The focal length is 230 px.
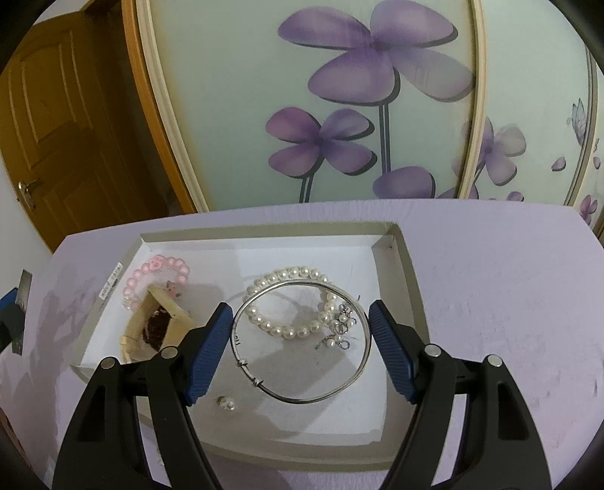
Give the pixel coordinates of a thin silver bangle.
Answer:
(302, 400)

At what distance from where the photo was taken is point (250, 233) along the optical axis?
0.225 m

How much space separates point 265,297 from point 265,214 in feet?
0.390

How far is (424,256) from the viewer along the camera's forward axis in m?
0.199

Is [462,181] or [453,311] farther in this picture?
[462,181]

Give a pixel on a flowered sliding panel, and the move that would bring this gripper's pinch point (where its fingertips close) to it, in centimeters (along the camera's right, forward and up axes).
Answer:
[340,113], offset (9.1, 35.2, 34.6)

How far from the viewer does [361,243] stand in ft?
0.698

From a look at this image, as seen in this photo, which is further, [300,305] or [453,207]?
[453,207]

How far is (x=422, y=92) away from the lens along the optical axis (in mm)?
411

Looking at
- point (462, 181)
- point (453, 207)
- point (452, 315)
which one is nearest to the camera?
point (452, 315)

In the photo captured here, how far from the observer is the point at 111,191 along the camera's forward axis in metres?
1.136

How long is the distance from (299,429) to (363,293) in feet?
0.374

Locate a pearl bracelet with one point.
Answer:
[287,273]

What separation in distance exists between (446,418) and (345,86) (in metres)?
0.569

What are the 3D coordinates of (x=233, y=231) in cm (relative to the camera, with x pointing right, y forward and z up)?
(-6.8, 22.7, 1.3)

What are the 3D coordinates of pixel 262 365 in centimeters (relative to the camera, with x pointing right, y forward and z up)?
(-2.8, 14.7, -8.5)

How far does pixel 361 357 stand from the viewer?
0.143 metres

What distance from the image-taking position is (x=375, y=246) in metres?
0.210

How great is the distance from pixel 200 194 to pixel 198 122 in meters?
0.226

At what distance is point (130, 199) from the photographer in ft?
4.404

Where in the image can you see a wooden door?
(57, 132)
